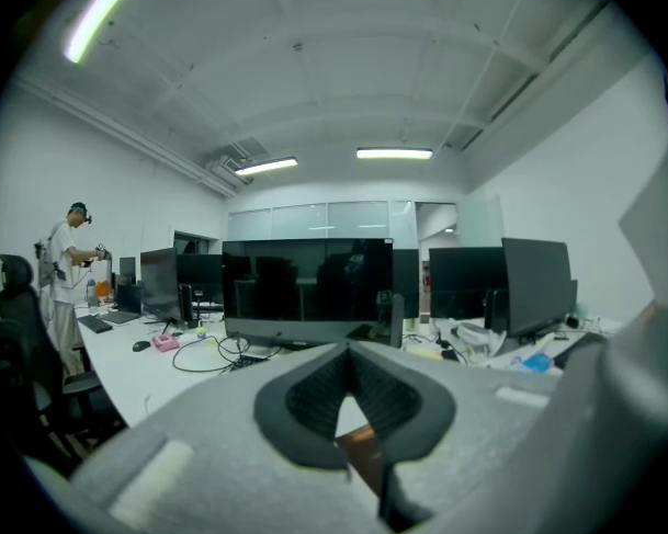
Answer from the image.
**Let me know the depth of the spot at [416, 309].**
68.9 cm

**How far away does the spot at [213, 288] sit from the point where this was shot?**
87.3 cm

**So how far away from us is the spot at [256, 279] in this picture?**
46.1 cm

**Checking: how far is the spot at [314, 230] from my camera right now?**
231.0 cm

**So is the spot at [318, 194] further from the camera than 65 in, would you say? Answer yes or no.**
Yes

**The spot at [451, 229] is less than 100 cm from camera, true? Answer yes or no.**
No

